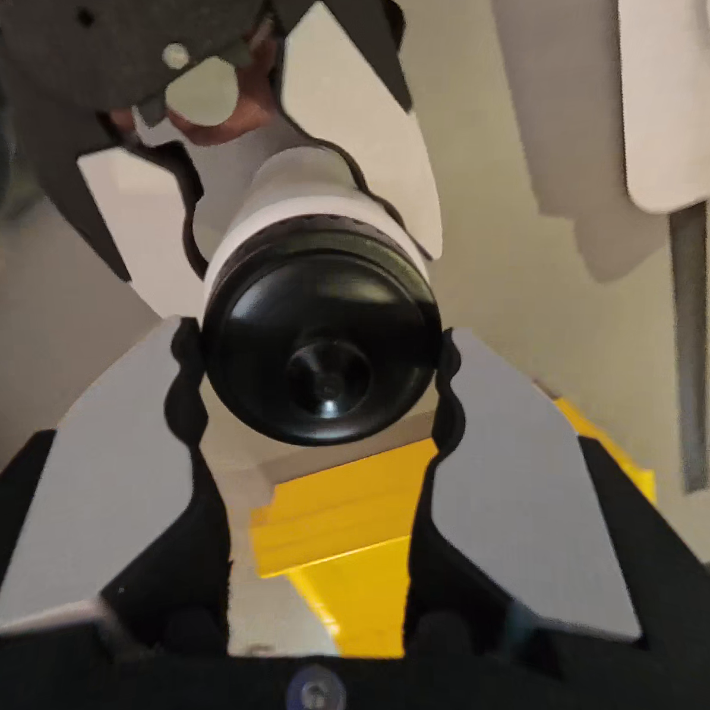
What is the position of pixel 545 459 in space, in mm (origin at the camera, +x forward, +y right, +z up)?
(86, 33, -18)

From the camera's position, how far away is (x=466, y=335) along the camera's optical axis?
121mm

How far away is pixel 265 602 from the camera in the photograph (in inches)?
21.15

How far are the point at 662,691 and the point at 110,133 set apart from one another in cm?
17.1

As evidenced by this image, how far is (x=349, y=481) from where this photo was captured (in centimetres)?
40.9

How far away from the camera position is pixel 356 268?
0.12 meters

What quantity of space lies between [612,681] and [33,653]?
0.07 metres

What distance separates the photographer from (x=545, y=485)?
81 millimetres

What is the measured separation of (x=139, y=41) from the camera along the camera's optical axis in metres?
0.12

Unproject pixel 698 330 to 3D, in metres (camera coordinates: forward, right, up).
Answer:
(0.396, 0.265, 0.018)

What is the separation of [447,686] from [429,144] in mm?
302

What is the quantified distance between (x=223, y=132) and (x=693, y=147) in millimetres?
294

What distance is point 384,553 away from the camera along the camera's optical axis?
50.6 centimetres

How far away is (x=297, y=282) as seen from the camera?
115mm

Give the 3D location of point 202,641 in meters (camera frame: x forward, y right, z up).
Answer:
(0.055, -0.018, -0.034)

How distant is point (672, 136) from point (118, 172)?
32.4cm

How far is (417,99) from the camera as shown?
0.946 feet
